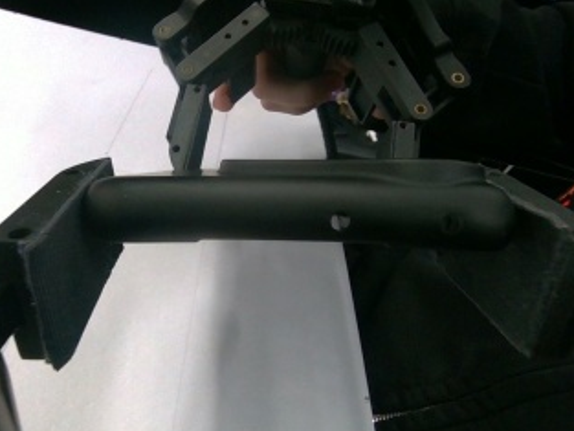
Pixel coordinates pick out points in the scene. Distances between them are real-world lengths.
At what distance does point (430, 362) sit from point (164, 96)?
344 mm

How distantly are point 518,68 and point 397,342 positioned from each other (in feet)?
0.775

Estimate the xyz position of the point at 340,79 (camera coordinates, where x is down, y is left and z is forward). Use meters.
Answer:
(-0.076, -0.029, 0.227)

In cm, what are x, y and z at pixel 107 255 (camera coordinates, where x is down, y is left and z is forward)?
(1.0, 4.6, 9.9)

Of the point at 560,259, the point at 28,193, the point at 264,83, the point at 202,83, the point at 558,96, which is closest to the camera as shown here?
the point at 560,259

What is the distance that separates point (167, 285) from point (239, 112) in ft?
0.784

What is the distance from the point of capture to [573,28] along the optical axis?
1.100ft

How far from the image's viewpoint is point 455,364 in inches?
9.96

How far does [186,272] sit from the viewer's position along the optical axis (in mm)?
261

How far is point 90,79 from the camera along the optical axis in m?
0.391

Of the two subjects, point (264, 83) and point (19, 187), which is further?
point (19, 187)

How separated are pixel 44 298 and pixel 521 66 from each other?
0.371 m

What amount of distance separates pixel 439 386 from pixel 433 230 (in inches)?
8.17

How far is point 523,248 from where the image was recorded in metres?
0.085

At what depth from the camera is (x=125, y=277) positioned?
0.243 m

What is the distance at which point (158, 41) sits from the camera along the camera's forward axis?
17.2 centimetres

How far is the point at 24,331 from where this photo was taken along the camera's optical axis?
0.072 meters

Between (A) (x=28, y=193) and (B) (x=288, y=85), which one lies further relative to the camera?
(A) (x=28, y=193)

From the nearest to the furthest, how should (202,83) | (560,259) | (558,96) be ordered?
1. (560,259)
2. (202,83)
3. (558,96)

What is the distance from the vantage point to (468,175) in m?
0.091

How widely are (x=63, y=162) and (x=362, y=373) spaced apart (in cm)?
26.6

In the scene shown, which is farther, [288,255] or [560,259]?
[288,255]

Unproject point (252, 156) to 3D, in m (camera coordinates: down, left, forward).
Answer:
(-0.056, 0.034, 0.377)
